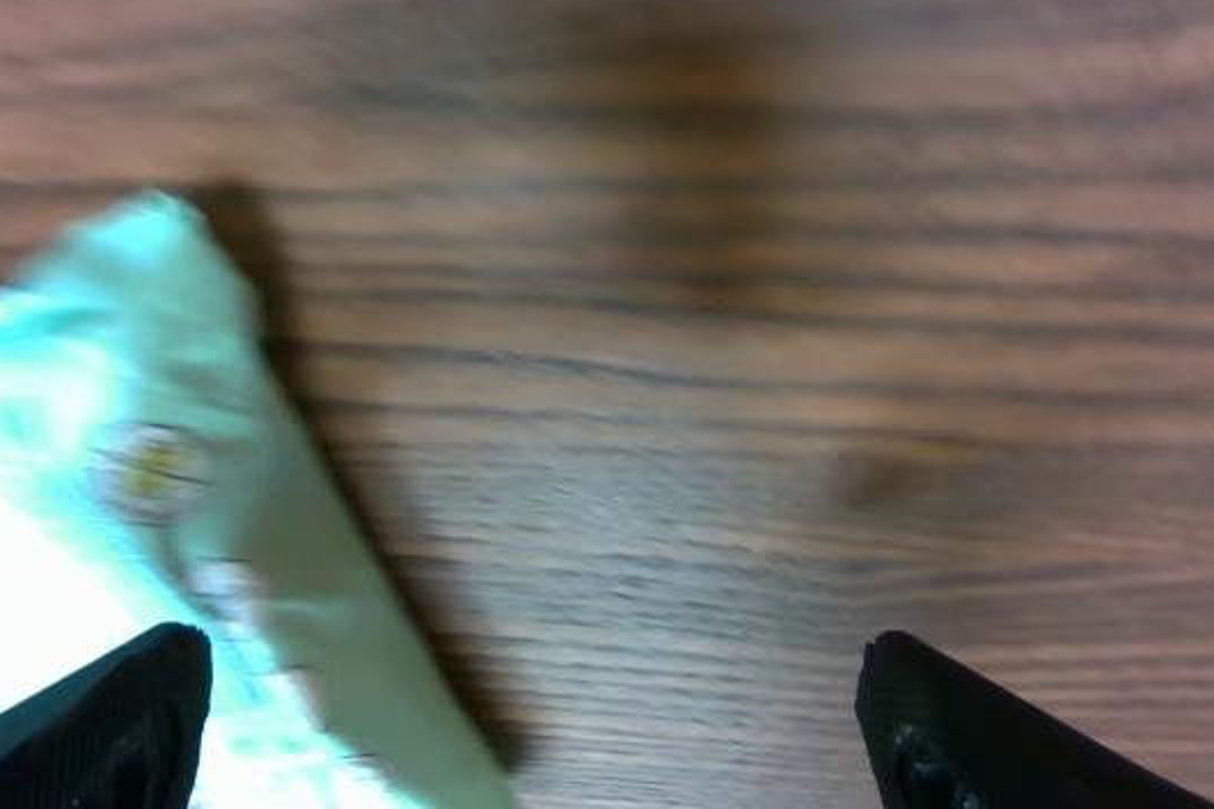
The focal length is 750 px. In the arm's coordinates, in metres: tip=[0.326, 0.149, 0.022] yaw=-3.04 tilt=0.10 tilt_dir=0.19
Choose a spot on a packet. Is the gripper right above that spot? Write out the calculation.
Packet: at (74, 491)
Where the gripper would land: (555, 536)
Offset right in the image ≈ -0.067 m
Offset up in the image ≈ 0.015 m
Image right, in the arm's axes = (cos(yaw), sin(yaw)) = (cos(-3.04), sin(-3.04)) = (-0.995, -0.101)
Image up, in the arm's axes = (-sin(yaw), cos(yaw)) = (0.101, -0.995)
Move = offset right × image right + offset up × image up = -0.067 × (-0.995, -0.101) + 0.015 × (0.101, -0.995) = (0.068, -0.008) m
New position = tip + move = (0.326, 0.149) + (0.068, -0.008) = (0.394, 0.141) m
Distance to move = √(0.068² + (-0.008)²) = 0.068 m
Lined up (within 0.02 m)? 0.068 ≥ 0.02, so no
